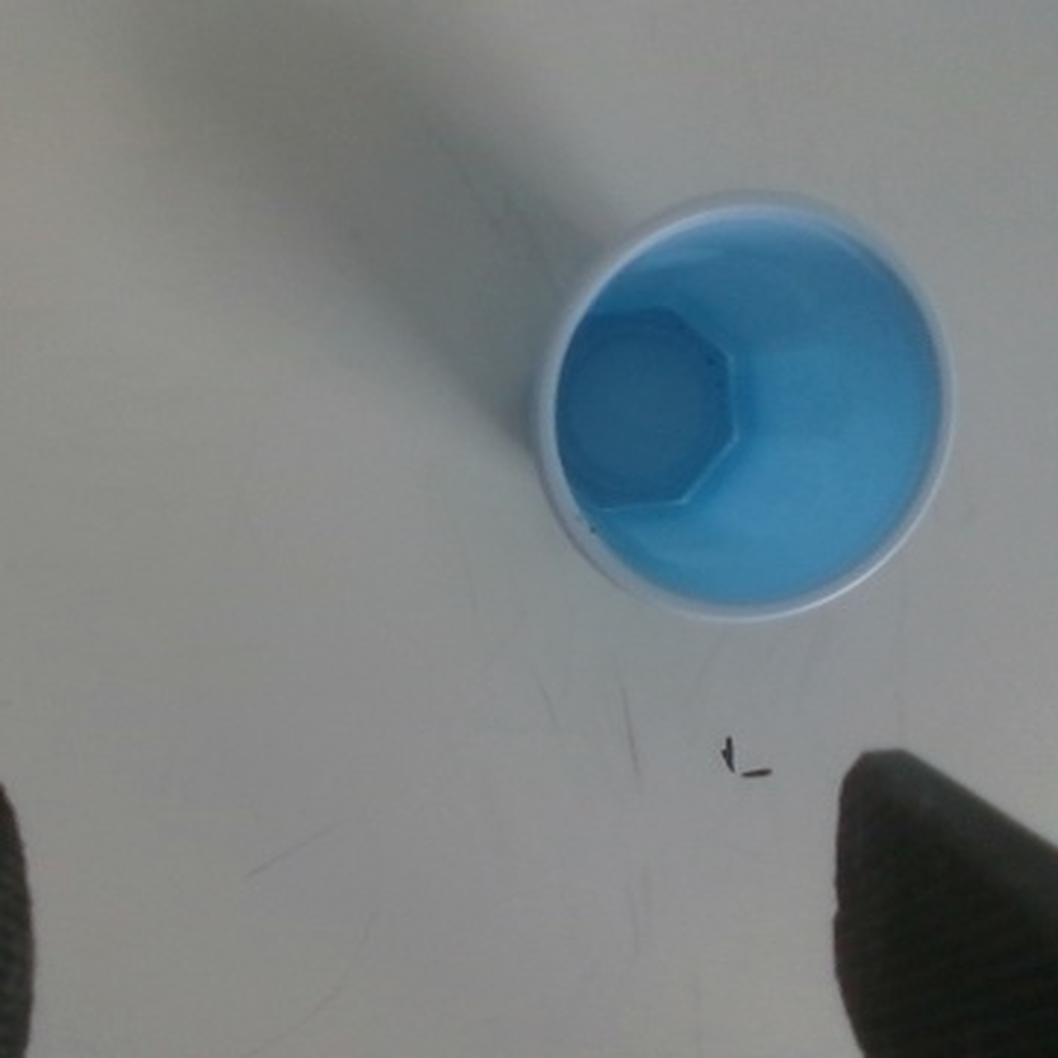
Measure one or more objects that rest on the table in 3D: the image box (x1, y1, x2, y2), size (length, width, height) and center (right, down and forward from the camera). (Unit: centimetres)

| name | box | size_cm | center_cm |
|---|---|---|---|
| blue plastic cup | [535, 197, 949, 620] | [6.9, 5.6, 7.5] | [3.6, -2.2, 26.5] |

